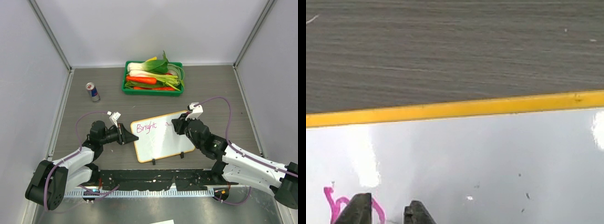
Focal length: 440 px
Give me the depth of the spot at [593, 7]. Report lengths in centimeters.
34.8
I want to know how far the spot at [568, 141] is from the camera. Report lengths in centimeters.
17.2
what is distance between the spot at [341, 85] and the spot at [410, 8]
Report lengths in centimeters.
9.1
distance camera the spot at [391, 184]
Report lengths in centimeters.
18.9
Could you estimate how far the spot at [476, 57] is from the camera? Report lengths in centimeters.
35.3
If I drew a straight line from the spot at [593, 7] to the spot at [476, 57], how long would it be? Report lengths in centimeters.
9.3
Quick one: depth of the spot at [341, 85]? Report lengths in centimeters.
37.2
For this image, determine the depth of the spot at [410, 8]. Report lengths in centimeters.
38.8
